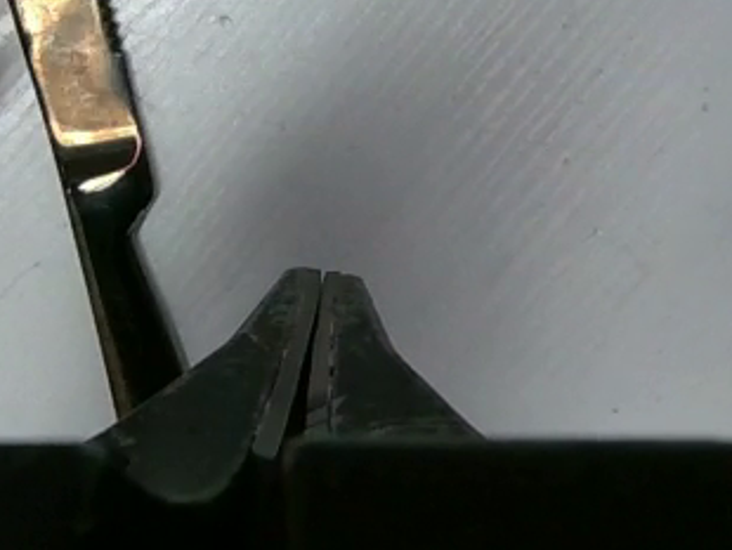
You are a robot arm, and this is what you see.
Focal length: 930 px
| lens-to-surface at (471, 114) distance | 0.204 m |
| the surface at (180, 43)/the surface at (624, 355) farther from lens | the surface at (624, 355) |
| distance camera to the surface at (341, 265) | 0.210 m |
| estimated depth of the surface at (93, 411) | 0.212 m |
